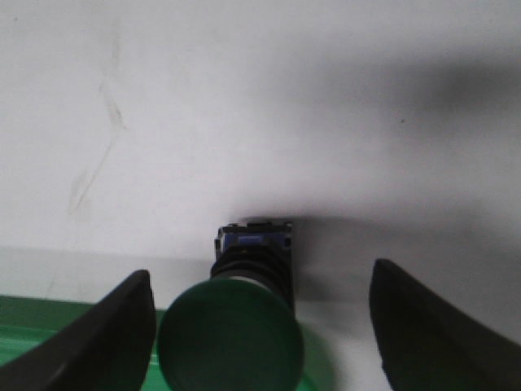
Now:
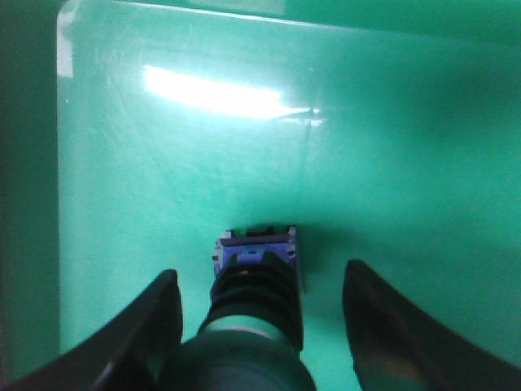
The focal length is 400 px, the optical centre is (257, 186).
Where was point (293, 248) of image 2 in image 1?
moved
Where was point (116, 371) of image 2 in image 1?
on the gripper
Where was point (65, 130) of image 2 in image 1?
out of view
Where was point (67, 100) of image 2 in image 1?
out of view
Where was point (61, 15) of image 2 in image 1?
out of view
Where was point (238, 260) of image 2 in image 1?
moved
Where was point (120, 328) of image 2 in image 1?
on the gripper
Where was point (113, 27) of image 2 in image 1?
out of view
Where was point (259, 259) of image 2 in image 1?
moved
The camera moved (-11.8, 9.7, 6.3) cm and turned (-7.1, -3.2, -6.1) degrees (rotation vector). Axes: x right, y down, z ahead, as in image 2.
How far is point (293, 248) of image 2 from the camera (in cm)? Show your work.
In image 1: it moved, so can't triangulate
Depth by eye ≈ 14.4 cm
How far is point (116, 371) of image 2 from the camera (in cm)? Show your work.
In image 1: it moves with the camera, so can't triangulate
Depth by eye ≈ 6.7 cm
